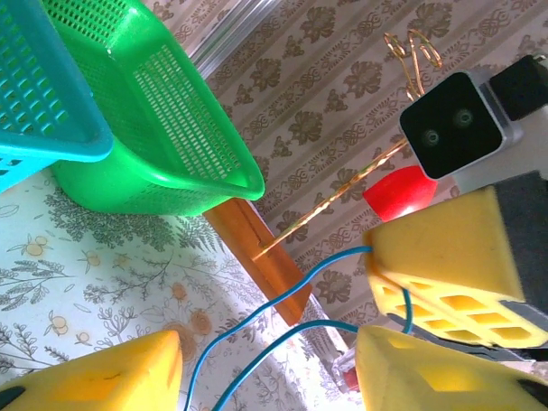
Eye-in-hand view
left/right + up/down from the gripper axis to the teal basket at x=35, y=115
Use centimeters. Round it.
16cm to the left, then 3cm up
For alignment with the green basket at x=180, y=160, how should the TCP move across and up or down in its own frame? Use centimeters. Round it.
12cm to the left, then 8cm down
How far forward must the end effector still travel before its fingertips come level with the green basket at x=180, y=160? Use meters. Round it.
0.42m
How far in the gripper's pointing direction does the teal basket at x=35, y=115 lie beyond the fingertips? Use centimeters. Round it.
18cm
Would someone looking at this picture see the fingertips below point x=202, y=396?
no
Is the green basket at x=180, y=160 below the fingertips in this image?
no
